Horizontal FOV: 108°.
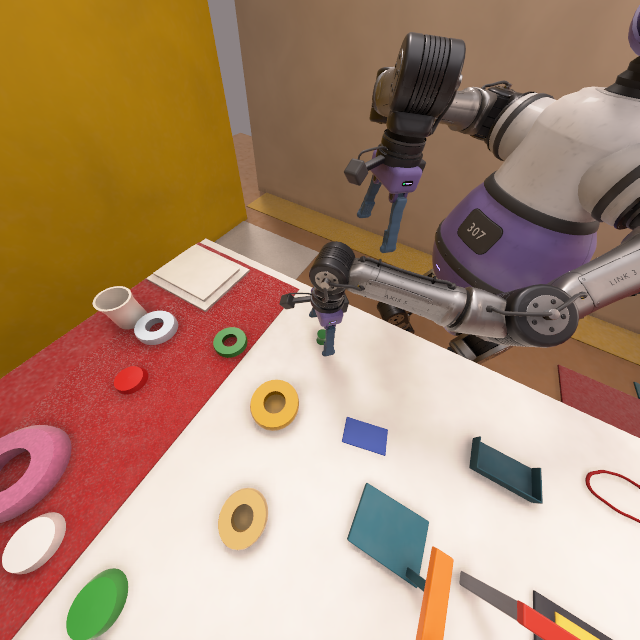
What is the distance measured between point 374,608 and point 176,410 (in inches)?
18.71

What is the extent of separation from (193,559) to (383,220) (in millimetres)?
2184

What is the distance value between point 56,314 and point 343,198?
2043 millimetres

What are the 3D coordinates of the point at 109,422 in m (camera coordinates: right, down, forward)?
(-0.418, 0.204, 0.459)

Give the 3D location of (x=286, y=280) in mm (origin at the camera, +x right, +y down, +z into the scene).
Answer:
(-105, -124, 725)

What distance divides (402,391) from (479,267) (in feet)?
1.325

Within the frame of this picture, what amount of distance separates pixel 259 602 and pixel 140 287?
0.732 m

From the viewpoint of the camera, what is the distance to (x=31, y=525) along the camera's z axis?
1.174 ft

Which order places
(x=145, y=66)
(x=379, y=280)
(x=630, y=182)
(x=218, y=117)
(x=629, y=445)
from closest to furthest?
(x=379, y=280) < (x=630, y=182) < (x=629, y=445) < (x=145, y=66) < (x=218, y=117)

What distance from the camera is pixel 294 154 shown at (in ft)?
6.433

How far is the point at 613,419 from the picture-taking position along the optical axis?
4.266 ft

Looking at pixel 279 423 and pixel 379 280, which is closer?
pixel 379 280

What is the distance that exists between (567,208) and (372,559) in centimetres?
77.5

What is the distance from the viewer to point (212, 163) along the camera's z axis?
1.554m

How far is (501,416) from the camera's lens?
1.765 feet

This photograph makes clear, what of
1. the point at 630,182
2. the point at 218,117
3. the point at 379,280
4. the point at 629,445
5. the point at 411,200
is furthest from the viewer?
the point at 411,200

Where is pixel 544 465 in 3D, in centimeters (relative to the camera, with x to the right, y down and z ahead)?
(47.3, 30.6, 48.6)

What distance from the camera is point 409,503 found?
430mm

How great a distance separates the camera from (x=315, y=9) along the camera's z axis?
1.318 m

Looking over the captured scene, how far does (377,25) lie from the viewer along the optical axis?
1.251 metres

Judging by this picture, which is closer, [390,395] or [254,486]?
[254,486]

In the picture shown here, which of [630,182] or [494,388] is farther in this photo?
[494,388]

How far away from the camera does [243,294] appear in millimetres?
673
